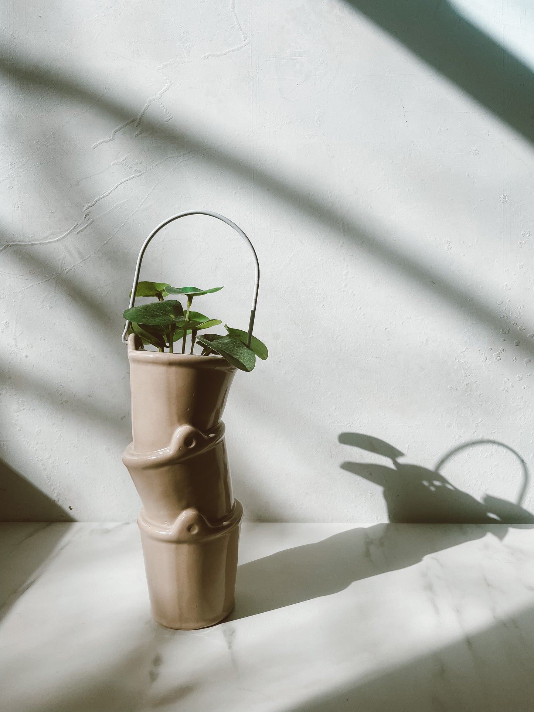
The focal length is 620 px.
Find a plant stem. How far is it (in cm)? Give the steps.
Pixel: (186, 322)
Edge pixels: (183, 353), (189, 295)
Span in the image = √((189 - 183)² + (353 - 295)²) = 58 px
Actual span ≈ 4.0 cm
Distance = focal length · actual span / span in the image = 620 · 4.0 / 58 = 42.8 cm
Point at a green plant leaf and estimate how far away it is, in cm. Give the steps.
Pixel: (230, 350)
Edge pixels: (199, 336), (255, 364)
Span in the image = √((255 - 199)² + (364 - 336)²) = 63 px
Actual span ≈ 4.0 cm
Distance = focal length · actual span / span in the image = 620 · 4.0 / 63 = 39.4 cm
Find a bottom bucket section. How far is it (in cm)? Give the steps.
Pixel: (191, 571)
Edge pixels: (181, 629), (201, 515)
Span in the image = √((201 - 181)² + (629 - 515)²) = 116 px
Actual span ≈ 7.9 cm
Distance = focal length · actual span / span in the image = 620 · 7.9 / 116 = 42.2 cm
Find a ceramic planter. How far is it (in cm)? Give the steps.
Pixel: (185, 478)
Edge pixels: (171, 219), (194, 626)
Span in the image = √((194 - 171)² + (626 - 219)²) = 408 px
Actual span ≈ 27.4 cm
Distance = focal length · actual span / span in the image = 620 · 27.4 / 408 = 41.6 cm
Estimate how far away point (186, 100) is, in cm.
54.9
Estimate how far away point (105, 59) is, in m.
0.547
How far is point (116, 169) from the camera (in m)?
0.554
